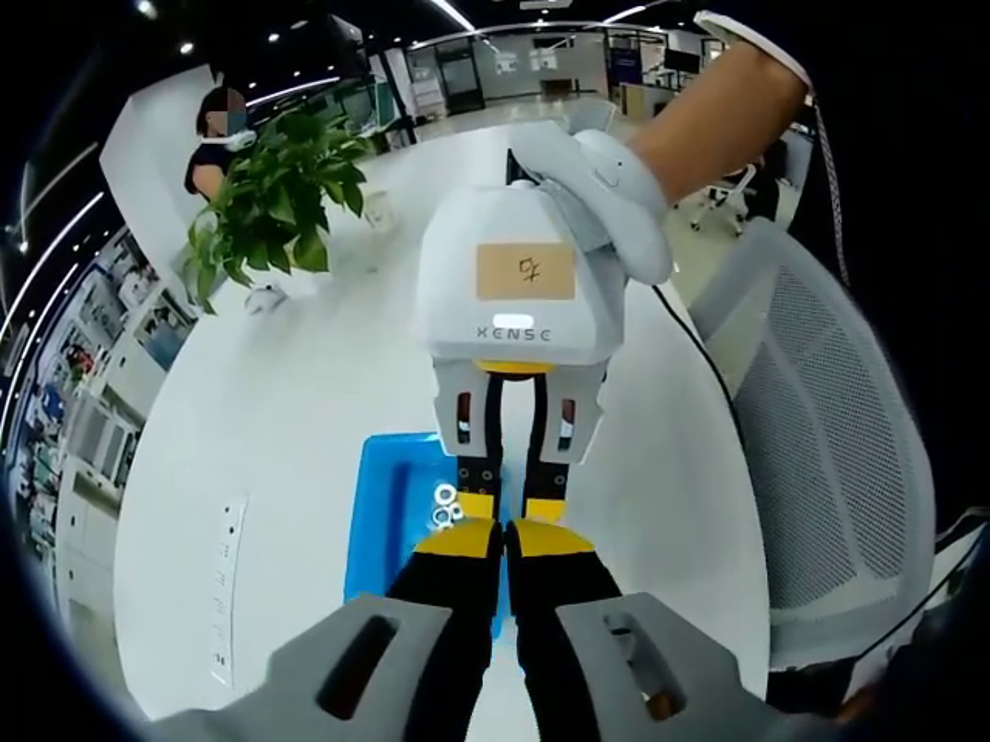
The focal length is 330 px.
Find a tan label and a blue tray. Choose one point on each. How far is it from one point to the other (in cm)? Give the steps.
Tan label: pixel (514, 269), depth ≈ 8.4 cm
Blue tray: pixel (404, 467), depth ≈ 30.1 cm
Difference in the image plane ≈ 15.5 cm
Depth difference = 30.1 − 8.4 = 21.7 cm
Total distance = √(difference in the image plane² + depth difference²) = √(15.5² + 21.7²) = 26.7 cm
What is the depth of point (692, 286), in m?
1.425
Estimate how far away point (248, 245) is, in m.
0.356
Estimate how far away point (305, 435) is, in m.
0.352
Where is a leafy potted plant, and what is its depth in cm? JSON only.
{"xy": [307, 155], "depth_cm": 36.0}
